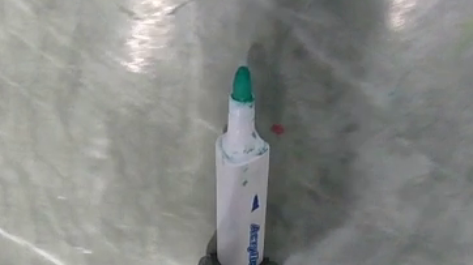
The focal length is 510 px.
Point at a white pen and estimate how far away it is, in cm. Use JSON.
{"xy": [241, 149], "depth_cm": 11.4}
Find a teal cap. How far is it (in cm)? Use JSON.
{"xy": [241, 86], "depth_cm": 10.9}
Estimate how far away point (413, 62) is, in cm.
10.7
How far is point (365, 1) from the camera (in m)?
0.10
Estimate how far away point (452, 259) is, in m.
0.14
